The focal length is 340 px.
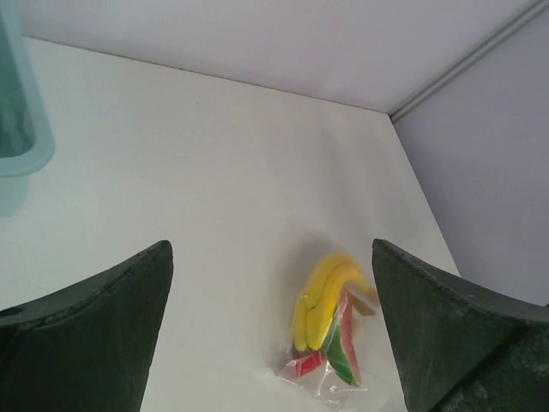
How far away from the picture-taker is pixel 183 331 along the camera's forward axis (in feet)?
1.319

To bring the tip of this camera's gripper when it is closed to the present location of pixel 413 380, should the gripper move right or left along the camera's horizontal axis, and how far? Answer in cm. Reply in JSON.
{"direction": "right", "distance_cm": 4.6}

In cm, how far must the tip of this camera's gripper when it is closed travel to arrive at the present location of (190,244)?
32.7

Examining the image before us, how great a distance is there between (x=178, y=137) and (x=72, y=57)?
0.183 metres

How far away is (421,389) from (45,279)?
1.250ft

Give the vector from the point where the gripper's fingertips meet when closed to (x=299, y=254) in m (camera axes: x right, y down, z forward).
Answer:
(0.040, 0.060, 0.402)

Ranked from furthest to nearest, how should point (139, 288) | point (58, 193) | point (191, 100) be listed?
point (191, 100) → point (58, 193) → point (139, 288)

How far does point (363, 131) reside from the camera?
0.824m

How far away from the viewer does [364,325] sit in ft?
1.836

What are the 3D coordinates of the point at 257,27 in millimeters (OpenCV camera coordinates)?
(-32, -299, 556)

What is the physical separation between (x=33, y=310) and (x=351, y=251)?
0.584m

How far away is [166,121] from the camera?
20.37 inches

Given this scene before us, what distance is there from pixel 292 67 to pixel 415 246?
1.539 ft

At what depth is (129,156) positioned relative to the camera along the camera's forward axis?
459 millimetres

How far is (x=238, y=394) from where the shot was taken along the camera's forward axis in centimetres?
40.7

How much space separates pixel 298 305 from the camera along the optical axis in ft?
1.568

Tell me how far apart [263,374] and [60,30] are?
0.549m

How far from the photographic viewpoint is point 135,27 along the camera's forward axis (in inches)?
19.41

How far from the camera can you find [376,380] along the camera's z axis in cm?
52.8

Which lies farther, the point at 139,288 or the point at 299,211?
the point at 299,211

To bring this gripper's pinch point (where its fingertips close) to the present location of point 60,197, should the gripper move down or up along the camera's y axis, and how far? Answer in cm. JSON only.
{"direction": "up", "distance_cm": 2.9}

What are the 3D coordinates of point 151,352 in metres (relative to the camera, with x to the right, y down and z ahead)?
(-0.047, 0.054, 0.123)

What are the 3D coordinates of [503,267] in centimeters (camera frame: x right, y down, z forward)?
(53.2, 14.3, 77.8)

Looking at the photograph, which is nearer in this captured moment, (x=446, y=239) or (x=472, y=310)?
(x=472, y=310)

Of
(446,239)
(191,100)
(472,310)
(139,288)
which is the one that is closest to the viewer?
(472,310)

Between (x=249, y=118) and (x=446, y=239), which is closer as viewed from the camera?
(x=249, y=118)

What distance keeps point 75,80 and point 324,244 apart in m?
0.459
